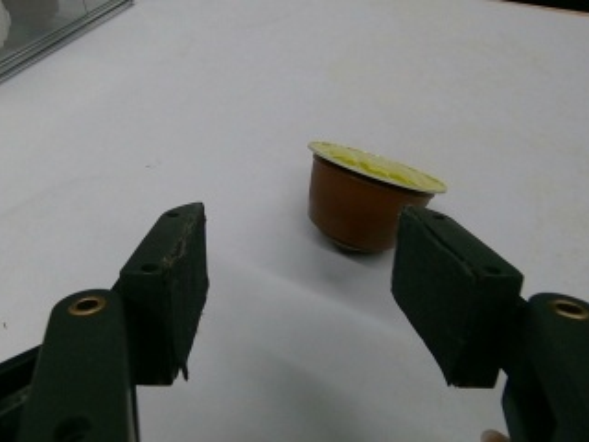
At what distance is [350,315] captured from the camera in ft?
0.497

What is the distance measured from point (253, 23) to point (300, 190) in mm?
183

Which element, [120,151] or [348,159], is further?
[120,151]

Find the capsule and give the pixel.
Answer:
(363, 197)

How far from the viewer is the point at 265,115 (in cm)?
23.1

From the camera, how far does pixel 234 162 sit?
204 mm

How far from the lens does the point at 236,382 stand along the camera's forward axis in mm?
134

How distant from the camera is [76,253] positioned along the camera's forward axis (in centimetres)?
16.5

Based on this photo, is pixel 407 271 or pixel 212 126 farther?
pixel 212 126

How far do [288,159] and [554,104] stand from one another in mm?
163

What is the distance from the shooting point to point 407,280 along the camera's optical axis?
9.4 centimetres

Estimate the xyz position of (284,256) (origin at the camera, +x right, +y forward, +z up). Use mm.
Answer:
(-4, 168, -15)

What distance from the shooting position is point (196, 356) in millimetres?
139

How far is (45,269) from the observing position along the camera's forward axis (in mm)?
159

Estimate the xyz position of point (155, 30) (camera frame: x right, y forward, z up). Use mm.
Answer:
(-106, 298, 146)

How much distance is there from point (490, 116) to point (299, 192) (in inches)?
4.92

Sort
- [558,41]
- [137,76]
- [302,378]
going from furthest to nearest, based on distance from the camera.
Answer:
[558,41]
[137,76]
[302,378]

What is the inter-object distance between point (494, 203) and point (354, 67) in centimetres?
13.1
